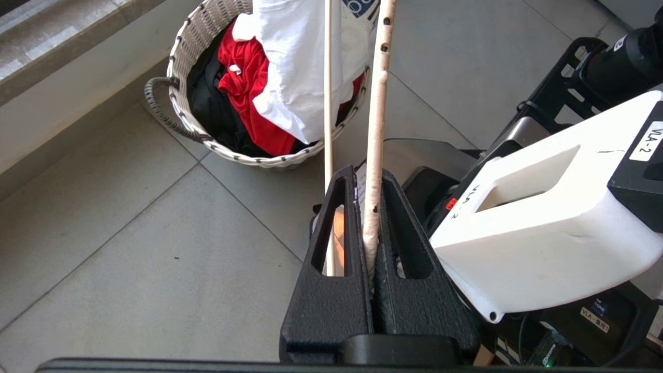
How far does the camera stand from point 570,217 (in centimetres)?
24.3

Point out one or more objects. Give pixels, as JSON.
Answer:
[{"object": "hanging garment", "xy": [300, 67]}, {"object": "laundry basket", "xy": [178, 99]}, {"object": "hanger", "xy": [378, 103]}]

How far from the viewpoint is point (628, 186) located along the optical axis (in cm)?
21.8

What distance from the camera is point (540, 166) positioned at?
1.144 ft

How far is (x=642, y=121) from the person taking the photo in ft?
0.81

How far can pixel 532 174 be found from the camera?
365 millimetres

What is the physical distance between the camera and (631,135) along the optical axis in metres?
0.24

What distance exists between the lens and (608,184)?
230 mm
